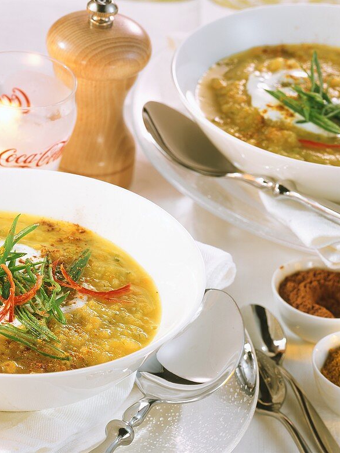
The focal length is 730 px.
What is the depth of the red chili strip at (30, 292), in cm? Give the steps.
Edges: (14, 305), (42, 278)
Physical span ≈ 10.3 cm
Apparent span = √((42 − 14)² + (305 − 278)²) = 39 px
Distance = focal length × physical span / apparent span = 730 × 10.3 / 39 = 192.8 cm
